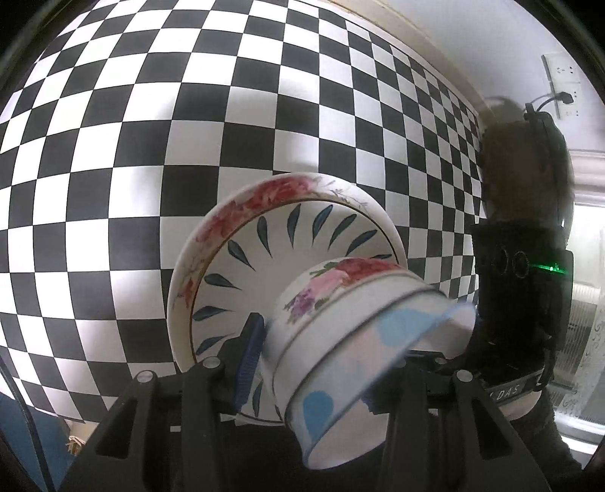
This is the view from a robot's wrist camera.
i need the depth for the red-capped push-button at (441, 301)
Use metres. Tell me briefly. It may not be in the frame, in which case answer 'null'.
null
In this picture, how far from the camera is the spot at pixel (276, 165), in metres? Answer in a sentence.
Along the camera's viewing axis, the spot at pixel (276, 165) is 0.174 metres out.
Tell me the distance between the camera and the black-and-white checkered tablecloth at (189, 133). Use metres. Answer in a sentence. It may not be in the frame, in which case answer 'null'.
Relative to the camera, the black-and-white checkered tablecloth at (189, 133) sits at a depth of 0.137 metres.
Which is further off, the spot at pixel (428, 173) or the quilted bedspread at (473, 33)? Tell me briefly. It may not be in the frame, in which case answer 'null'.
null
